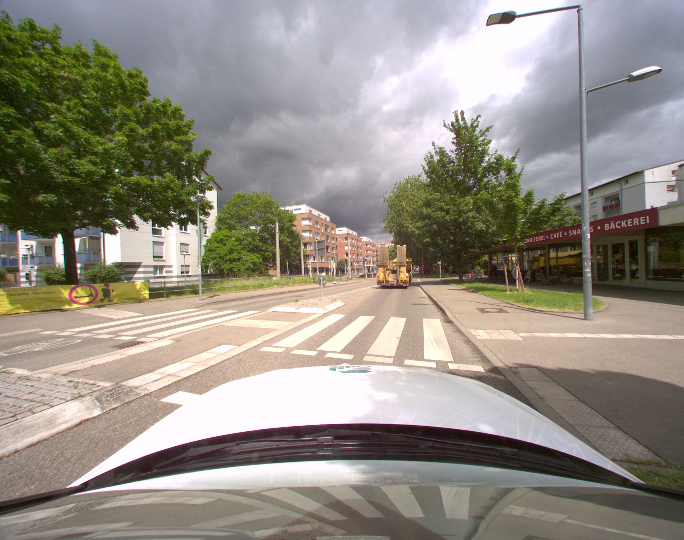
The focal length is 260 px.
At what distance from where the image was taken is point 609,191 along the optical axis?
5063 cm

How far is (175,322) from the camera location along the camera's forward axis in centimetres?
813

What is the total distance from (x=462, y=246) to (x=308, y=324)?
61.4 ft

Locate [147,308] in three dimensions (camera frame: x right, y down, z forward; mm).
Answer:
(-8347, 1667, 10724)

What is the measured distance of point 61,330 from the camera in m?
7.39

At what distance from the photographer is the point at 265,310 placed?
10247 mm

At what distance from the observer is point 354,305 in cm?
1094

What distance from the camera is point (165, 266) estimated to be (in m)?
30.5

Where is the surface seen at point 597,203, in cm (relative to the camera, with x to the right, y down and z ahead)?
(5267, -1341, 5388)

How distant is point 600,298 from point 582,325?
274 inches

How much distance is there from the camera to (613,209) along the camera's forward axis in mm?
51233

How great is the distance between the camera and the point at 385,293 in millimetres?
16908

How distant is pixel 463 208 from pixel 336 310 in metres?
14.7

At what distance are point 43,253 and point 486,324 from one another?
143 feet

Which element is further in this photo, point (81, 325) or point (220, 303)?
point (220, 303)

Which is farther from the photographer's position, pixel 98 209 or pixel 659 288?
pixel 98 209

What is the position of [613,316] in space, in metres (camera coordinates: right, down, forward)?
(7.27, 1.29, 6.99)

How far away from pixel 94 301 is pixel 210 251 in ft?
75.2

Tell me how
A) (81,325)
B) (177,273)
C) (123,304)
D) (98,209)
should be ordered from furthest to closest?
1. (177,273)
2. (98,209)
3. (123,304)
4. (81,325)

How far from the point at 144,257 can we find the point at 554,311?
1384 inches

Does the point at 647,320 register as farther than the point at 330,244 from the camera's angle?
No

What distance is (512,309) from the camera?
27.4 ft

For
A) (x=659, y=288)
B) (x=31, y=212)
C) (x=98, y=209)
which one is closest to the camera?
(x=31, y=212)
